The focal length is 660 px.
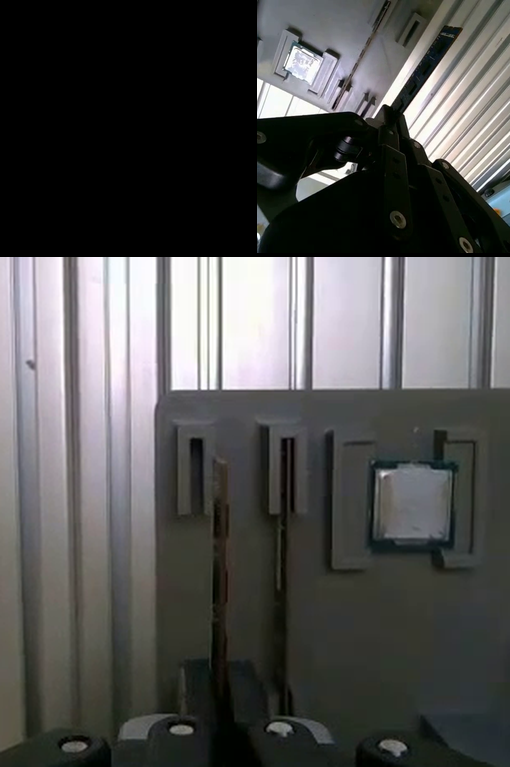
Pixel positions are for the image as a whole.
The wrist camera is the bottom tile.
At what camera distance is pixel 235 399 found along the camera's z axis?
0.904 feet

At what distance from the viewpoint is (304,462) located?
0.857ft

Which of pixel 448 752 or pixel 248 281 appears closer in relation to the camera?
pixel 448 752

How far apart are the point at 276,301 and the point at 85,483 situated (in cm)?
11.4

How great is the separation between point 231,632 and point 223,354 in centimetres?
12.0

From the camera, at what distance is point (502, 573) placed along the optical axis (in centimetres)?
30.2

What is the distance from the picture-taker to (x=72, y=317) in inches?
10.59

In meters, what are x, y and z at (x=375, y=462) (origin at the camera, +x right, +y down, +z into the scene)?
(0.048, -0.021, 0.278)

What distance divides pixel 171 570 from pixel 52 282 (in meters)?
0.13

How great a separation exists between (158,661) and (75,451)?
99 millimetres

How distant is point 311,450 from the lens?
0.28 m

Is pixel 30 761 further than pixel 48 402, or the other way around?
pixel 48 402

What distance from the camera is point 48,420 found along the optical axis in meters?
0.27

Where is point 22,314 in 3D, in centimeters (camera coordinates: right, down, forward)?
(-9.9, -8.4, 26.7)

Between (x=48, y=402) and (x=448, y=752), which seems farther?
(x=48, y=402)

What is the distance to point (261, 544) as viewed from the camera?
0.28 metres

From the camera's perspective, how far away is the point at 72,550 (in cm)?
28.3
